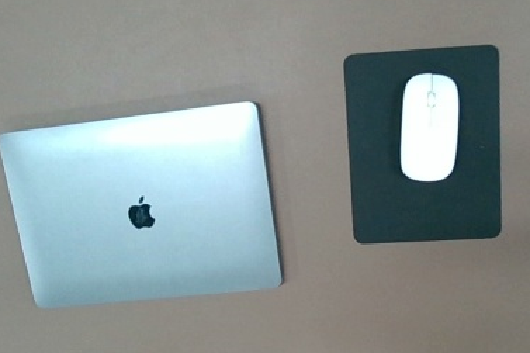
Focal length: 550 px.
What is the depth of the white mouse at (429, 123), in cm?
57.5
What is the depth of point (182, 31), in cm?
59.3
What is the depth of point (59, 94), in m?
0.615
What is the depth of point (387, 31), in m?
0.579
